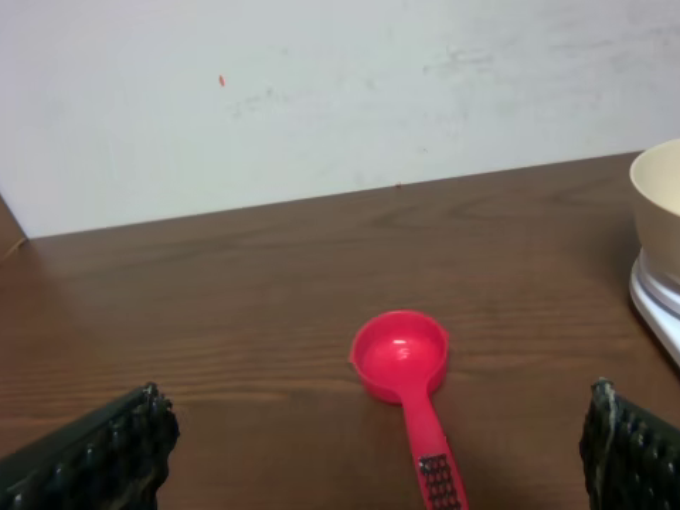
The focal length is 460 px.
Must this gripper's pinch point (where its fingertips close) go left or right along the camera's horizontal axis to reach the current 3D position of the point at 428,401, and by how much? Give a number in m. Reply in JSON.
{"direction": "right", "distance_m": 0.046}

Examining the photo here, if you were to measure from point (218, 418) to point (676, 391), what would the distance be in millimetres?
296

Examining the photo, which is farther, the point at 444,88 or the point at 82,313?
the point at 444,88

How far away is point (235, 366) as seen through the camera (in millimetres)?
368

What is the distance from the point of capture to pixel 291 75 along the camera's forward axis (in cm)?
55.1

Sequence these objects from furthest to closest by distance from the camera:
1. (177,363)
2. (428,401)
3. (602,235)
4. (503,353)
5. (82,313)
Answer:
1. (82,313)
2. (602,235)
3. (177,363)
4. (503,353)
5. (428,401)

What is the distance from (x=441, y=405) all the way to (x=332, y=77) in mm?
407

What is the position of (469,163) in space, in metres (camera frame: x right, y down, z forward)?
(0.169, -0.119, 0.585)

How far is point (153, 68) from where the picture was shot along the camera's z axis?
0.56 metres

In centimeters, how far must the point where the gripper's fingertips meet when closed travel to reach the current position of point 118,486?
4.9

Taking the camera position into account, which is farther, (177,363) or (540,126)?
(540,126)

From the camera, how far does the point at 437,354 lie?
30.9 cm

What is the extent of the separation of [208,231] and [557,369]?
44.5 centimetres

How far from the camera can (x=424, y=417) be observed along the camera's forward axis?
26.6cm

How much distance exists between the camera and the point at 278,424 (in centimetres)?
31.0

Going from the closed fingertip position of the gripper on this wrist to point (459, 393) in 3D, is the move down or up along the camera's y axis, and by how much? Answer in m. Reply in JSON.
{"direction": "down", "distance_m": 0.057}

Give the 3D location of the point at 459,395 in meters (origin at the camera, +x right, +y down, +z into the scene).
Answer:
(0.079, 0.092, 0.295)

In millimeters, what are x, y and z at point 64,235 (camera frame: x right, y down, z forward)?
(-387, -27, 684)

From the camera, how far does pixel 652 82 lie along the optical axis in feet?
1.70

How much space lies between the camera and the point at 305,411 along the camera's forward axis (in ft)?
1.03

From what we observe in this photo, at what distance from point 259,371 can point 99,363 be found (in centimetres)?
15.2

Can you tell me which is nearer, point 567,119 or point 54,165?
point 567,119

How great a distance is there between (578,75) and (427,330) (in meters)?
0.40

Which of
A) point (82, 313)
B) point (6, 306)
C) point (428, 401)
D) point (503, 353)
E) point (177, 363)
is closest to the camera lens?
point (428, 401)

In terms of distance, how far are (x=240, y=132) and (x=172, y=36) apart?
0.416 feet

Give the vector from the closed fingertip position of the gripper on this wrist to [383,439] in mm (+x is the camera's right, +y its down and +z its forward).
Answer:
(19, 79, 185)

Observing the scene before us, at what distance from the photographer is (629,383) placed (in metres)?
0.27
